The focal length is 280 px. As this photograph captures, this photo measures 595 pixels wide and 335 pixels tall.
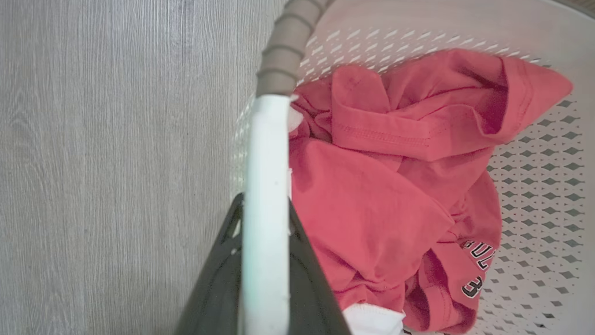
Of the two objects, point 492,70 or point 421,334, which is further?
point 421,334

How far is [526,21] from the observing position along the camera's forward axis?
0.16 metres

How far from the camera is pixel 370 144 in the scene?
0.614 ft

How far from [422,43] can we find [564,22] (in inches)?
2.78

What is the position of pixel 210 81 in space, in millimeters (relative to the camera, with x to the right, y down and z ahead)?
(-138, -136, 433)

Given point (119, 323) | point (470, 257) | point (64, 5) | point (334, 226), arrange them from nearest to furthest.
point (334, 226), point (470, 257), point (64, 5), point (119, 323)

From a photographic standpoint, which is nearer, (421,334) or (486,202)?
(421,334)

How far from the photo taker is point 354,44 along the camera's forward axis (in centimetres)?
16.5

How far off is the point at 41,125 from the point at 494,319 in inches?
21.43

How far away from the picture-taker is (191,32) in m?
0.42

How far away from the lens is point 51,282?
0.36m

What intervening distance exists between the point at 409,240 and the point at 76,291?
455 mm

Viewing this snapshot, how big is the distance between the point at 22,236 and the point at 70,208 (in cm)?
7.2

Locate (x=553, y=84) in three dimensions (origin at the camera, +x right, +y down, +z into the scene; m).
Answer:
(0.158, -0.051, 0.182)

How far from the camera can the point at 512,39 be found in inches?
6.77

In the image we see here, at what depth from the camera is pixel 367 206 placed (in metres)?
0.18

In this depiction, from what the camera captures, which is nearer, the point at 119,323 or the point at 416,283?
the point at 416,283

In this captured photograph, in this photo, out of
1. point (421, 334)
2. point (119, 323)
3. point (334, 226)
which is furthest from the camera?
point (119, 323)

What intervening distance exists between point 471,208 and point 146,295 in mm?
447

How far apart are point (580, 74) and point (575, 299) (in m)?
0.17

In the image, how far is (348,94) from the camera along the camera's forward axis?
0.603 ft

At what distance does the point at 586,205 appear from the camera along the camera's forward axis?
0.749 ft

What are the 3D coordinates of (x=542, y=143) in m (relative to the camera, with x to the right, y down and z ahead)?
(0.201, -0.020, 0.245)
